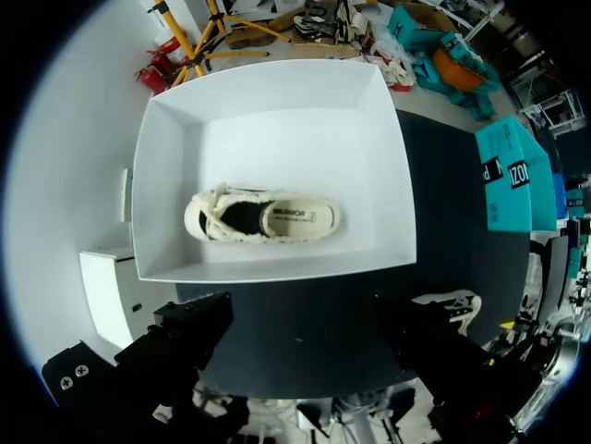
[INFO] z offset the shoebox at pixel <277, 138> from the spot at <162, 194>: 71 millimeters
[INFO] lens-to-spot at <359, 250> distance: 343 millimeters
[INFO] distance the spot at <245, 102> to the shoebox at pixel <277, 138>: 97 millimeters
[INFO] the spot at <333, 74> depth value: 234 millimeters
